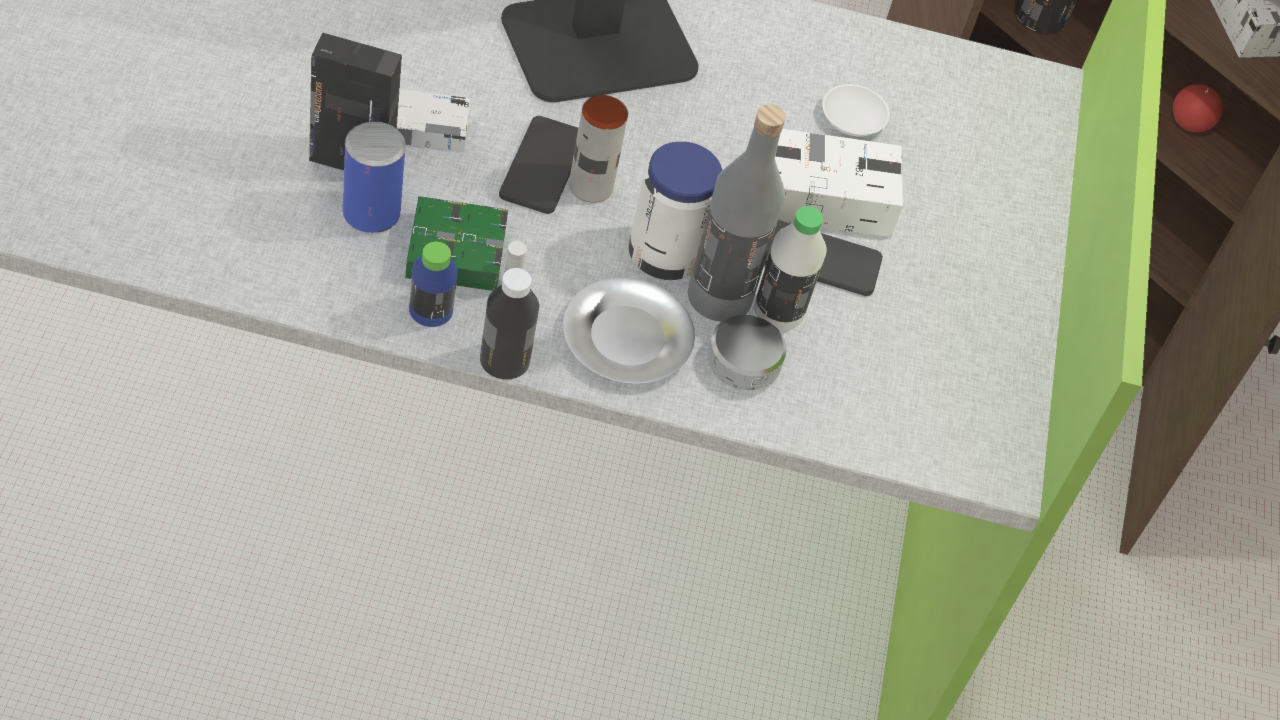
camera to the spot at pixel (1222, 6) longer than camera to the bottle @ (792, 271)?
yes

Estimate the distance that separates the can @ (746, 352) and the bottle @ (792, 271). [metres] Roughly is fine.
0.1 m

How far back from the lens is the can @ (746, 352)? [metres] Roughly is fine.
2.2 m

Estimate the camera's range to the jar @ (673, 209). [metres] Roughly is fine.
2.2 m

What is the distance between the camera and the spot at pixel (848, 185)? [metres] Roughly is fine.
2.4 m

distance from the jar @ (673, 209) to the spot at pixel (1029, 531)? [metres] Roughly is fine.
0.5 m

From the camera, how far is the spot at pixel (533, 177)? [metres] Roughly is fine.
2.4 m

